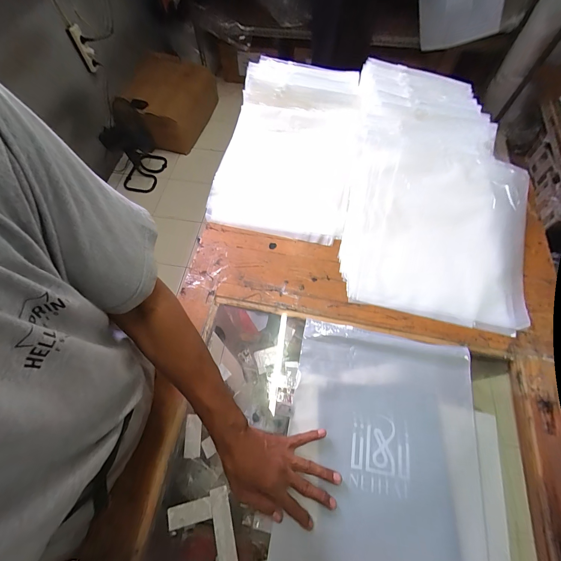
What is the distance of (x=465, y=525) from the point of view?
417 mm

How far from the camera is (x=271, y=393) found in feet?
1.63

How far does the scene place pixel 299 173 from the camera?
2.753ft

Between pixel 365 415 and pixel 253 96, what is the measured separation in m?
0.82

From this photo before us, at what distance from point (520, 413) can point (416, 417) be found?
0.613 feet

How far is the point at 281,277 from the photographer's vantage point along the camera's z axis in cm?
59.6

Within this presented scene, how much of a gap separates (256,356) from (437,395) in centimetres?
32.2

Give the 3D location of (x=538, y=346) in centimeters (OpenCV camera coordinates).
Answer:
(49.0, 12.5, 54.2)

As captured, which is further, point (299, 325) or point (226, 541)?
point (299, 325)

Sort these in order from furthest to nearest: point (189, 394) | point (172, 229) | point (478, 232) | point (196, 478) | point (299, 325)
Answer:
1. point (172, 229)
2. point (299, 325)
3. point (478, 232)
4. point (196, 478)
5. point (189, 394)

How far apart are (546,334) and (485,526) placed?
14.28 inches

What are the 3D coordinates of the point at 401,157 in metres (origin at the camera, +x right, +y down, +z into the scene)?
(0.292, -0.299, 0.692)

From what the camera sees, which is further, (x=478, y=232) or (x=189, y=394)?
(x=478, y=232)

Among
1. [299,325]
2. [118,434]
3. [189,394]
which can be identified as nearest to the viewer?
[118,434]

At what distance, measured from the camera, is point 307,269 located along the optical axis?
1.974 ft

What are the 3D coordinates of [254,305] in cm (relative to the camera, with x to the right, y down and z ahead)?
(-5.2, 5.1, 57.1)

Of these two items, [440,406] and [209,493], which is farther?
[440,406]

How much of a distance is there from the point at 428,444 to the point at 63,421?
50.0cm

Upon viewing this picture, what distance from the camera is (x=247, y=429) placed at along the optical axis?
0.44 metres

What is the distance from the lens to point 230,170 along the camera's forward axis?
935 millimetres

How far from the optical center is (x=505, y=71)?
1.98m

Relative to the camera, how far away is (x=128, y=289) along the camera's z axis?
30.9 cm

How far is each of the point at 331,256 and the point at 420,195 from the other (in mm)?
259
